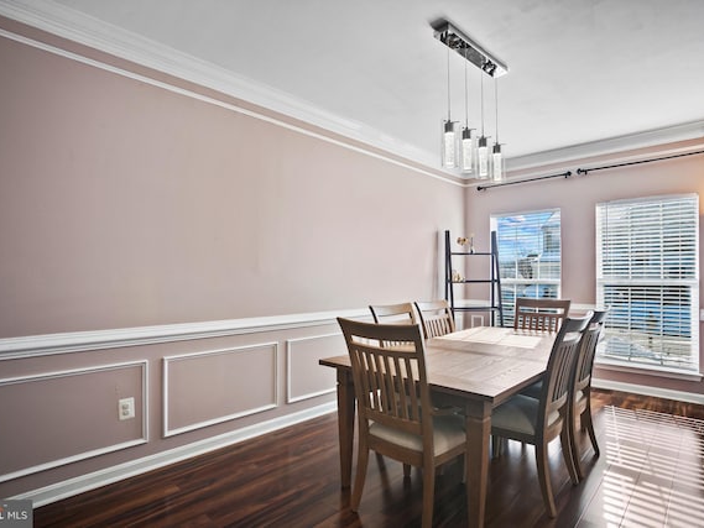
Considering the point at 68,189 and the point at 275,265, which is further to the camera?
the point at 275,265

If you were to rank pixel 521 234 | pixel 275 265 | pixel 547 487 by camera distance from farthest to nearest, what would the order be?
pixel 521 234, pixel 275 265, pixel 547 487

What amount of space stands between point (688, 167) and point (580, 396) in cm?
291

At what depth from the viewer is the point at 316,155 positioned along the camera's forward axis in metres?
3.65

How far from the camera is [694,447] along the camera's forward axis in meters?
2.97

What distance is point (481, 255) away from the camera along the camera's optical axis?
18.2 ft

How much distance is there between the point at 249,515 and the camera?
2092mm

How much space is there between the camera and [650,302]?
168 inches

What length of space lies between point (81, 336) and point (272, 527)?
145 centimetres

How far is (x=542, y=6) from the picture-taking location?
220 cm

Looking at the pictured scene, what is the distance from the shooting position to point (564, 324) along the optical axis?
6.60ft

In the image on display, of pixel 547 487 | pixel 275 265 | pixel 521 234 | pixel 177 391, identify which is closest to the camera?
pixel 547 487

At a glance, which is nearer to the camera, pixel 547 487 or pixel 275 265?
pixel 547 487

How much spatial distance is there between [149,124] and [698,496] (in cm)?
385

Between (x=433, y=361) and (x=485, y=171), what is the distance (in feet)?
4.11

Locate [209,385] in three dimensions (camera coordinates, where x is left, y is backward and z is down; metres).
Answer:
(0.99, -2.88, 0.85)

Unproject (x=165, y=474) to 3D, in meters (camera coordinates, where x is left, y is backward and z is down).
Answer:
(1.14, -2.50, 1.28)

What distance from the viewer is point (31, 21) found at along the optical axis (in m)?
2.14

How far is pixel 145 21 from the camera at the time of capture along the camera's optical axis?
7.64 ft

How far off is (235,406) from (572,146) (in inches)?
173

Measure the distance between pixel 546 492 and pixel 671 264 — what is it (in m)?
3.16

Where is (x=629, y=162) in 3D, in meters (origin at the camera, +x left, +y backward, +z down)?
(-2.88, -4.40, -1.06)
